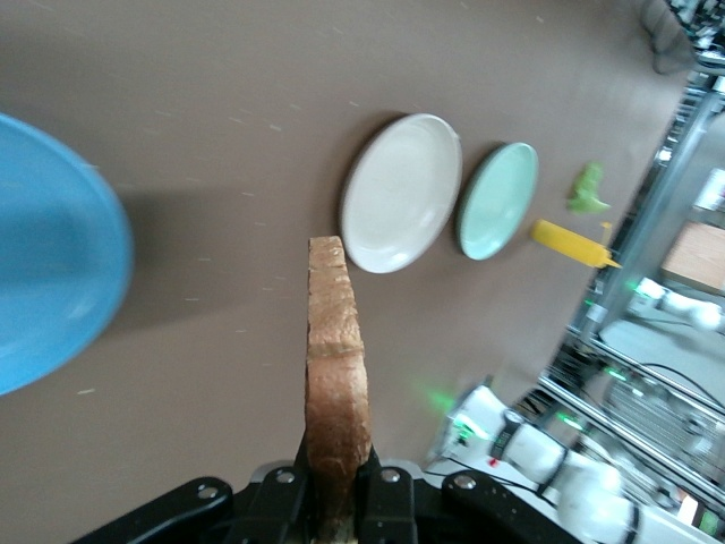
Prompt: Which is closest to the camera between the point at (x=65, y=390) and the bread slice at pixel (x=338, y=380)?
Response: the bread slice at pixel (x=338, y=380)

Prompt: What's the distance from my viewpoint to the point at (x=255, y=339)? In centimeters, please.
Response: 49.7 centimeters

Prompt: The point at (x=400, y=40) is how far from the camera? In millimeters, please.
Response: 445 millimeters

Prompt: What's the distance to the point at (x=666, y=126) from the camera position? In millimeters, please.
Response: 1332 millimeters

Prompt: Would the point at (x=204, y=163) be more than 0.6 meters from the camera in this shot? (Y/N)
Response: N

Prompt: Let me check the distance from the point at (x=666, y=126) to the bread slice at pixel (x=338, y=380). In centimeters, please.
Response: 160.2 centimeters

